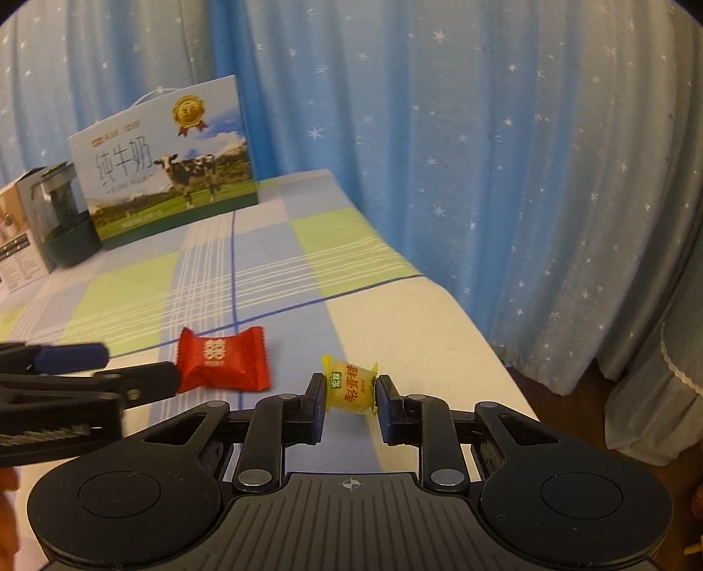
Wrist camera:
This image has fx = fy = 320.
> Where along the depth axis is the point at (x=105, y=286), counting from the camera?
Approximately 33.5 cm
> Relative to the camera, is the point at (x=553, y=333) nearer than the point at (x=118, y=152)?
No
> If I'm looking through this camera, how far away is the point at (x=519, y=506)?
Approximately 4.5 cm
> Depth reading at the point at (x=92, y=193)?
Approximately 36.6 cm
> Find the distance between the point at (x=419, y=316) and the camera.
Approximately 25.1 cm
> distance camera the point at (x=392, y=116)
Approximately 55.5 cm
